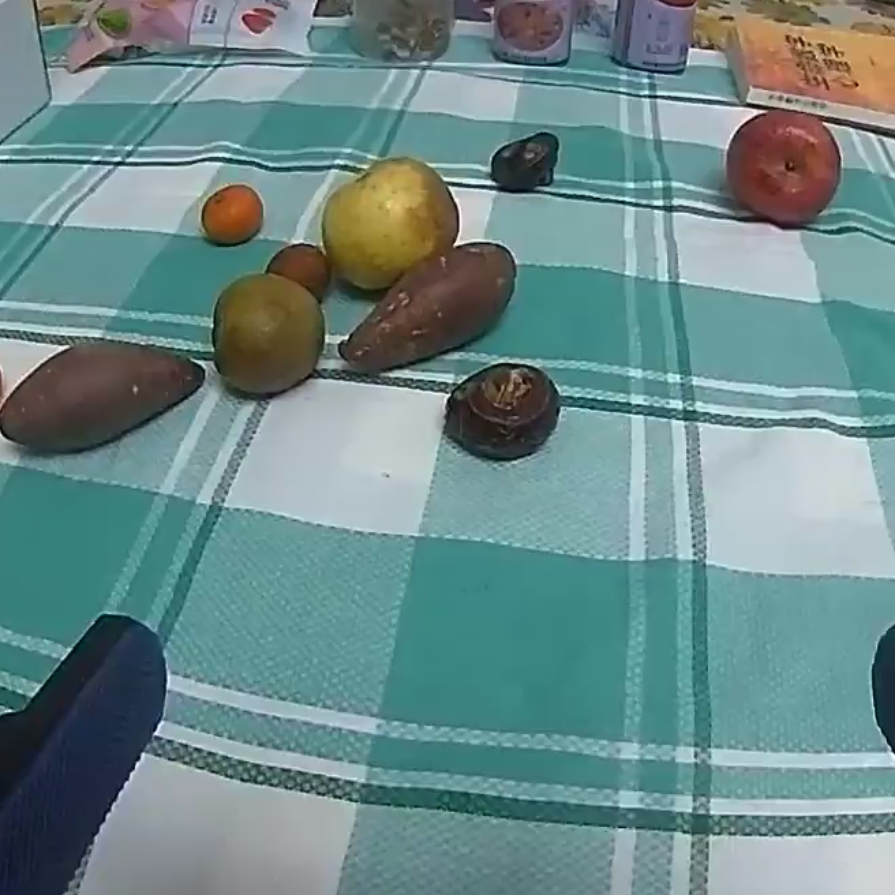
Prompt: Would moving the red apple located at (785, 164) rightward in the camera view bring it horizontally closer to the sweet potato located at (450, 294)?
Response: no

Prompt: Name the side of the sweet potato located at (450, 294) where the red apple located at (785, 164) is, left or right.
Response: right

